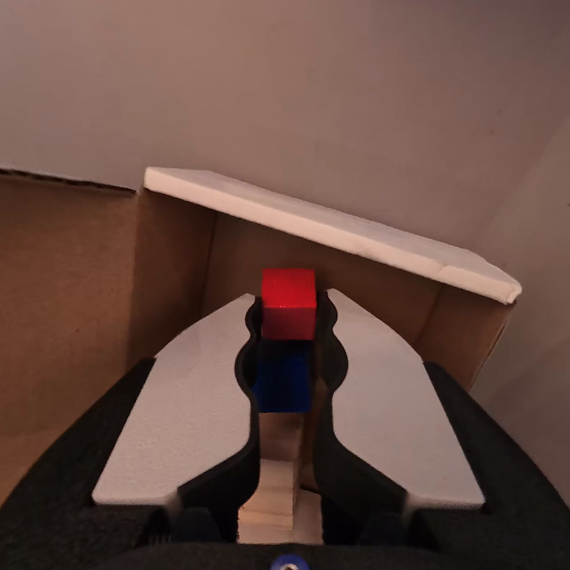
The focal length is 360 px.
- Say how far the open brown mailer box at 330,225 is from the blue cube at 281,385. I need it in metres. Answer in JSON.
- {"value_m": 0.076}
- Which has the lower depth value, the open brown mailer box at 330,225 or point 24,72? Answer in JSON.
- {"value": "open brown mailer box at 330,225"}
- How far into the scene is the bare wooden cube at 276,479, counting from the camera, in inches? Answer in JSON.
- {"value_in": 5.7}
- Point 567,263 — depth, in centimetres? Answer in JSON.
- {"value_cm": 13.9}
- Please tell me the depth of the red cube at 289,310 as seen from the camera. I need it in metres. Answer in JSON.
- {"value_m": 0.127}
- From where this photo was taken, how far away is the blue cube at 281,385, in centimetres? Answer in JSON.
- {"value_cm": 14.6}
